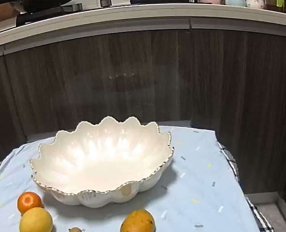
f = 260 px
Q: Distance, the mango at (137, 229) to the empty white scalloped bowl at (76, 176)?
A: 22.9 cm.
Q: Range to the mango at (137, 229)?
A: 33.9 cm.
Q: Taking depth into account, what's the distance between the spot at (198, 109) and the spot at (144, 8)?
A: 37.2 cm.
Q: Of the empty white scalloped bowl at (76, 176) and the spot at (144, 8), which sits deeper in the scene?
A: The spot at (144, 8).
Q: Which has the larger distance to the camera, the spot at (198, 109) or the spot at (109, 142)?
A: The spot at (198, 109).
